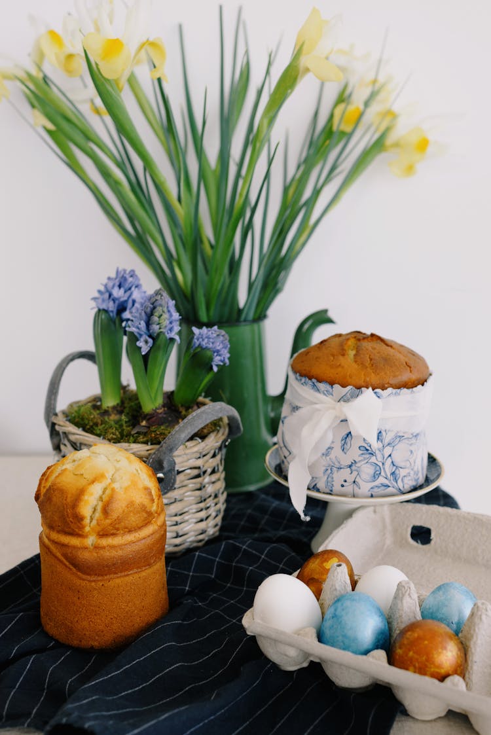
How far away from the viewer does the green metal pitcher sit?
1. 0.620 meters
2. 1.149 meters
3. 3.938 meters
4. 2.127 meters
-> 2
How far away from the viewer does pixel (476, 215) sit?
1. 1.190 meters
2. 1.942 meters
-> 1
How far away from the viewer does the woven wicker basket sit?
1. 0.925 meters
2. 0.608 meters
-> 1
How far away from the viewer does the white ribbon bow sit?
1. 0.586 meters
2. 0.953 meters
-> 2
How far away from the viewer does the easter cake at pixel (101, 548) sit?
1. 0.348 meters
2. 1.317 meters
3. 0.845 meters
4. 0.543 meters
-> 3
How far away from the viewer does the blue floral paper wrapper sit?
1. 0.206 meters
2. 0.963 meters
3. 0.446 meters
4. 0.096 meters
-> 2
The white cake stand and pixel (349, 268): which is further from the camera?
1. pixel (349, 268)
2. the white cake stand
-> 1
Please determine how far apart the easter cake at pixel (101, 548) and the green metal pitcher at pixel (251, 396) are.
1. 0.349 meters
2. 0.557 meters
-> 1
